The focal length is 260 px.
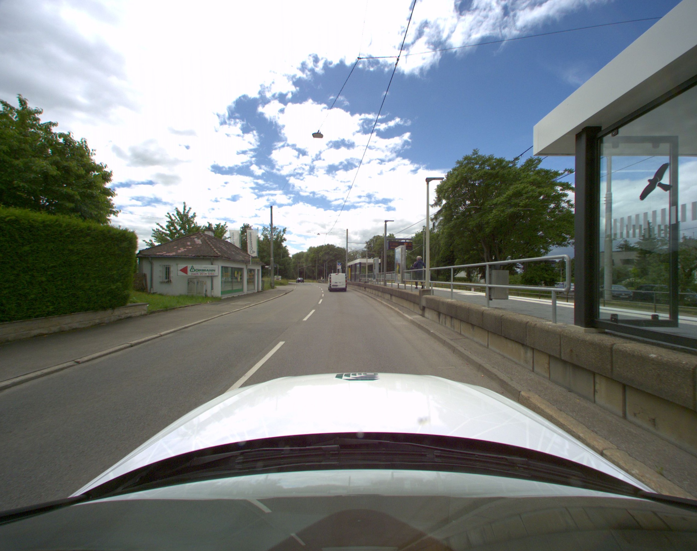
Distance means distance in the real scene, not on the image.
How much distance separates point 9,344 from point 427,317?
1042 centimetres

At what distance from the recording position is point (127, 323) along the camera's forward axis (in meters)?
8.47

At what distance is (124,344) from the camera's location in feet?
20.1

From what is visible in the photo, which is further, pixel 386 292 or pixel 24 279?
pixel 386 292

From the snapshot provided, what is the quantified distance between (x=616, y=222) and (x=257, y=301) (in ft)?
54.9

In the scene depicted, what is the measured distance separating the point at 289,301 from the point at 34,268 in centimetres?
1174

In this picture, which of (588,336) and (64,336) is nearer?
(588,336)

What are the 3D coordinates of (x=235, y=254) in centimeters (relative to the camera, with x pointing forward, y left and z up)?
(2074, 938, 157)

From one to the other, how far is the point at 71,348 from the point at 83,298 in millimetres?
2245

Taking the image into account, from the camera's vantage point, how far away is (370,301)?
54.4ft

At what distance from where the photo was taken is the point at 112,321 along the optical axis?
8.40 meters

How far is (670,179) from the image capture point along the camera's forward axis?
9.61 feet

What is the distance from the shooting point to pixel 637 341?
254 centimetres

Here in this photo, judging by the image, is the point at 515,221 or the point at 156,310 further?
the point at 515,221

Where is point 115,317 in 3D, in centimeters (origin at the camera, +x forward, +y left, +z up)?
(850, 775, -139)

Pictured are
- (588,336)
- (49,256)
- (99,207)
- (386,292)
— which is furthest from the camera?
(386,292)

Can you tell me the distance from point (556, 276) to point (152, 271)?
32.0 metres

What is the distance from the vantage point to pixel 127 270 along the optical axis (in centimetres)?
863

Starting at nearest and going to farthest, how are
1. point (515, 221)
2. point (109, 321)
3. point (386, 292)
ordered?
point (109, 321)
point (386, 292)
point (515, 221)

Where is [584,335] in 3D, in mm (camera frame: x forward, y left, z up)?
(2795, -2473, -654)

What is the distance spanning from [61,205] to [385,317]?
502 inches

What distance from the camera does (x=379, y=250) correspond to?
7020cm

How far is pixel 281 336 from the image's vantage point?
6919 mm
